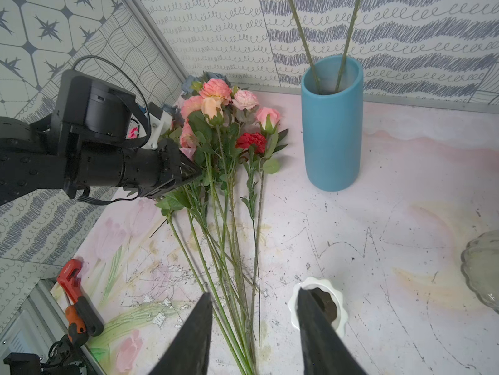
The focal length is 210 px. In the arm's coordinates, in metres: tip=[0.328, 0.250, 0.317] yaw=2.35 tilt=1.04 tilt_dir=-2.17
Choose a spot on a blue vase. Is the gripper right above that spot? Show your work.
Blue vase: at (332, 113)
Going straight down, the gripper lands at: (311, 316)
Offset right in the picture ≈ 0.070 m
Offset up in the picture ≈ 0.195 m
Picture right, in the arm's axes = (cos(yaw), sin(yaw)) = (cos(2.35), sin(2.35)) = (-0.703, 0.711)
Picture up, in the arm's axes = (-sin(yaw), cos(yaw)) = (-0.711, -0.703)
Move = offset right × picture right + offset up × picture up = 0.070 × (-0.703, 0.711) + 0.195 × (-0.711, -0.703) = (-0.188, -0.087) m
Goal = tip + move = (0.328, 0.250) + (-0.188, -0.087) = (0.140, 0.163) m
Distance to move = √((-0.188)² + (-0.087)²) = 0.207 m
Lined up (within 0.02 m)? 0.207 ≥ 0.02, so no
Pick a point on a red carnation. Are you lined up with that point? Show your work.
Red carnation: at (249, 138)
Going straight down, the gripper lands at: (311, 316)
Offset right in the picture ≈ -0.083 m
Offset up in the picture ≈ 0.311 m
Picture right, in the arm's axes = (cos(yaw), sin(yaw)) = (cos(2.35), sin(2.35)) = (-0.703, 0.711)
Picture up, in the arm's axes = (-sin(yaw), cos(yaw)) = (-0.711, -0.703)
Move = offset right × picture right + offset up × picture up = -0.083 × (-0.703, 0.711) + 0.311 × (-0.711, -0.703) = (-0.163, -0.278) m
Goal = tip + move = (0.328, 0.250) + (-0.163, -0.278) = (0.165, -0.028) m
Distance to move = √((-0.163)² + (-0.278)²) = 0.322 m
Lined up (within 0.02 m)? 0.322 ≥ 0.02, so no
